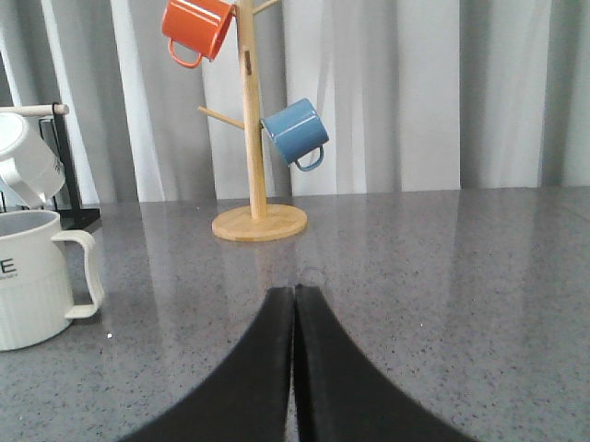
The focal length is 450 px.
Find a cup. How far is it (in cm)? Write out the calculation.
Location: (38, 308)
Endpoints: (52, 212), (52, 336)
Size in the image = 336 - 212 = 124 px
Actual size ~ 10.5 cm
Depth = focal length * actual size / size in the image = 450 * 10.5 / 124 = 38.1 cm
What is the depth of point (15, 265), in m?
0.348
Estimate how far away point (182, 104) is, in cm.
76.5
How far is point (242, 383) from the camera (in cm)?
7.1
